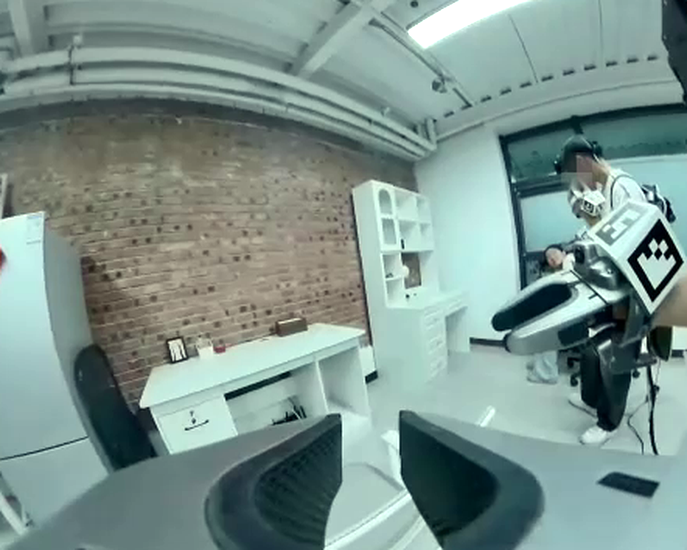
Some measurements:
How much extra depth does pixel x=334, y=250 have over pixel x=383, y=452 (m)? 0.93 m
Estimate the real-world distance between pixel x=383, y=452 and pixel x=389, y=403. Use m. 0.56 m
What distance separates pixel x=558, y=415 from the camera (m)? 0.97 m
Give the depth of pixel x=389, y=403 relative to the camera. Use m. 1.67 m
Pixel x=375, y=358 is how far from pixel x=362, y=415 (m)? 0.75 m
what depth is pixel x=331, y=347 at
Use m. 1.25 m
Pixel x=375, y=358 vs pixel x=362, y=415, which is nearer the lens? pixel x=362, y=415
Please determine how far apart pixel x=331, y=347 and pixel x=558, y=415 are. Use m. 1.54 m
